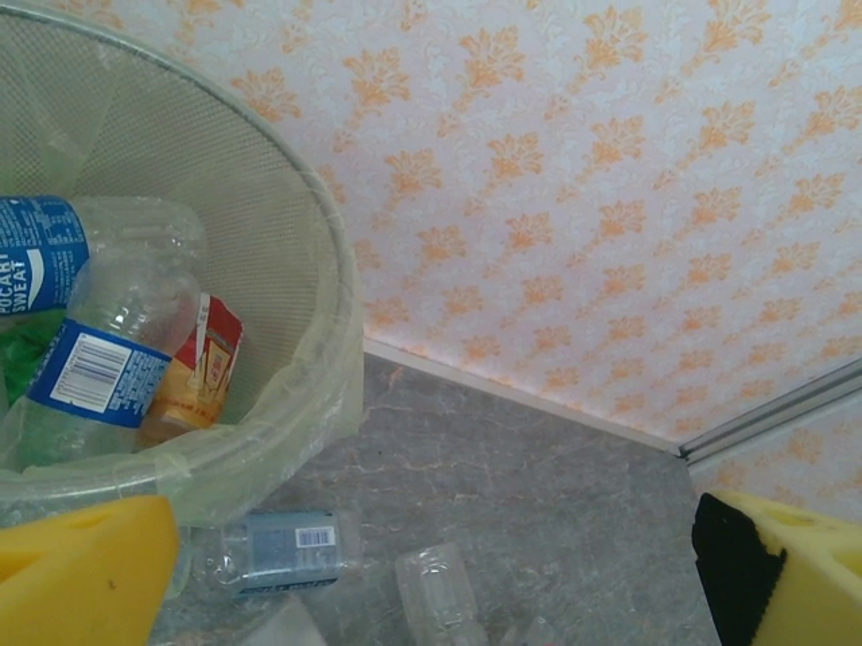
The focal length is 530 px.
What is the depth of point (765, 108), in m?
0.46
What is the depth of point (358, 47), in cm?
41.3
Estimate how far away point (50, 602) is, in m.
0.07
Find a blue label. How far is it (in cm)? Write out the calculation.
Position in the image: (43, 242)
Edges: (44, 197), (44, 310)
Size in pixels = 310 - 197 = 113 px
Real size ≈ 6.2 cm
Depth = focal length * real size / size in pixels = 530 * 6.2 / 113 = 29.1 cm
